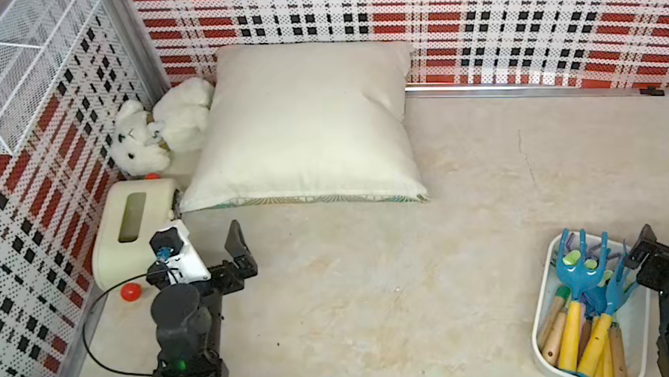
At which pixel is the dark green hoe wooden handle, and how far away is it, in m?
(621, 375), 0.832 m
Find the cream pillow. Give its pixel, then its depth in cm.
(284, 125), 102.5 cm
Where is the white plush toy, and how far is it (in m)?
(145, 140), 1.050 m
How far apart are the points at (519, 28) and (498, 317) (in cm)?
60.3
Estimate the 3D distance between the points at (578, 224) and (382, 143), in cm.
39.3
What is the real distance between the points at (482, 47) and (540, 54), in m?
0.134
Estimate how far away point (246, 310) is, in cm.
91.8
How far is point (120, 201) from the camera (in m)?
0.941
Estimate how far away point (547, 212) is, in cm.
104.5
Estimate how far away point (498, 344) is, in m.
0.880
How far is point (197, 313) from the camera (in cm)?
65.9
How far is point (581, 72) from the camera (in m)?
1.264
